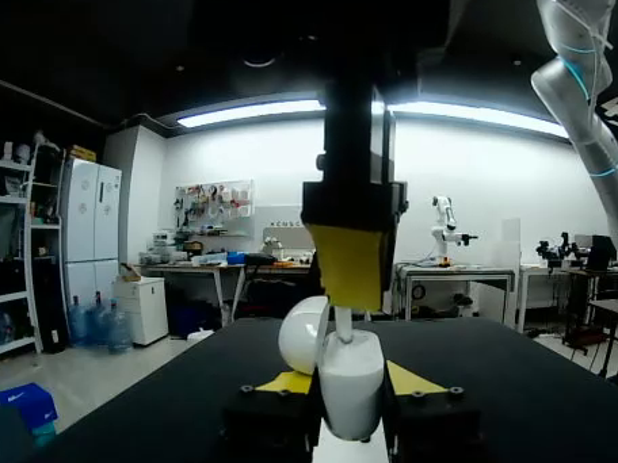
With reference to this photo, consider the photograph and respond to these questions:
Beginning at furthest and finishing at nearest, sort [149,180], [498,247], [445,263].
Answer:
[149,180]
[498,247]
[445,263]

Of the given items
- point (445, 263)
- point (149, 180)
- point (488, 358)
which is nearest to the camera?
point (488, 358)

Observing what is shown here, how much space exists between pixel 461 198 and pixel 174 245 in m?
3.476

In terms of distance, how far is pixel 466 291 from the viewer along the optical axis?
289.6cm

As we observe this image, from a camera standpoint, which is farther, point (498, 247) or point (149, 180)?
point (149, 180)

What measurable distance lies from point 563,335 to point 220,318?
3.681 m

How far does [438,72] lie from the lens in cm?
266.9

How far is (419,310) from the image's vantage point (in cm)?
272.5

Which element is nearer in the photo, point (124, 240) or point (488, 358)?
point (488, 358)

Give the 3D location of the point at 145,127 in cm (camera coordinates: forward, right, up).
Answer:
(324.6, -225.4, 142.1)

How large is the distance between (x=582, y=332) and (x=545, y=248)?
3.299 feet

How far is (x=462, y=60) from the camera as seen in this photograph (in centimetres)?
257.8

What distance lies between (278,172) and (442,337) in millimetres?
3042

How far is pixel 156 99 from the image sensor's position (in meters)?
3.255

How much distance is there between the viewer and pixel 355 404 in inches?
3.39

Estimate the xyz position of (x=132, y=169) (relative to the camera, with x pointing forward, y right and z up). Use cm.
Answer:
(306.8, -226.3, 81.1)

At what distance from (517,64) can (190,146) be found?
4412 mm

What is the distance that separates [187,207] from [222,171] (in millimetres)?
658

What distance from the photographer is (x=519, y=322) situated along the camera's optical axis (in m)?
2.260

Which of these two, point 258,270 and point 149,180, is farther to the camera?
point 149,180

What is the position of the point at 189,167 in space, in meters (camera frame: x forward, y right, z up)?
(3.595, -1.648, 0.886)

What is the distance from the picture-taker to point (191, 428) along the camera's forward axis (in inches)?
9.50

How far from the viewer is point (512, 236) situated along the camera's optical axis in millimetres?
2393
